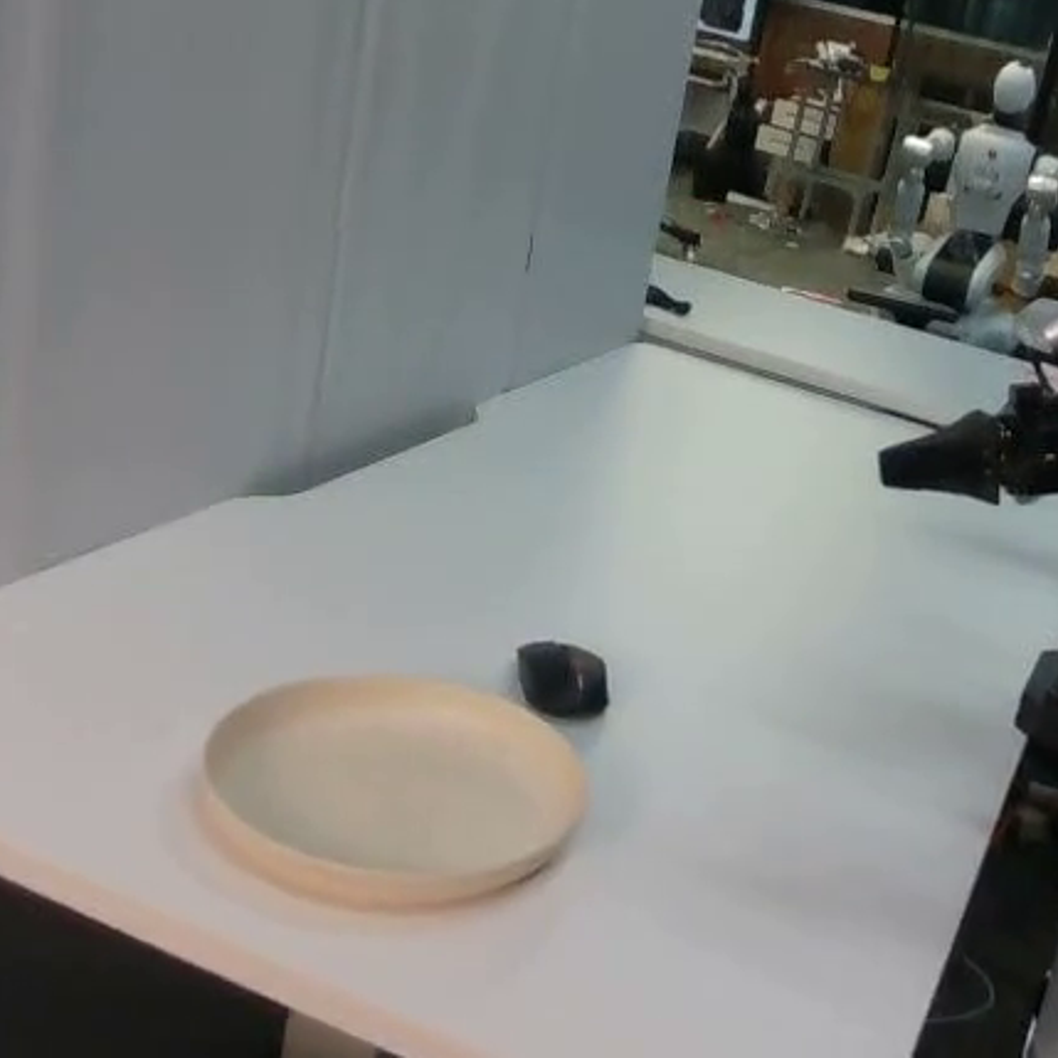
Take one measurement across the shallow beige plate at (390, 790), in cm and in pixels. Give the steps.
Real size ≈ 20.6 cm
Edges: (198, 792), (588, 792)
Size in the image = 588 - 198 = 390 px
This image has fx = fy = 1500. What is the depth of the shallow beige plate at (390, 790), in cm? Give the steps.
Distance = focal length · real size / size in the image = 1500 · 20.6 / 390 = 79.2 cm
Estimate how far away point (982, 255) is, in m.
3.945
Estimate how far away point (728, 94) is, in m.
4.875
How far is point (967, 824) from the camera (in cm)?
93.4
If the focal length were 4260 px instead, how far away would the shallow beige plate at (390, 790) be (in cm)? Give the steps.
Distance = focal length · real size / size in the image = 4260 · 20.6 / 390 = 225.0 cm
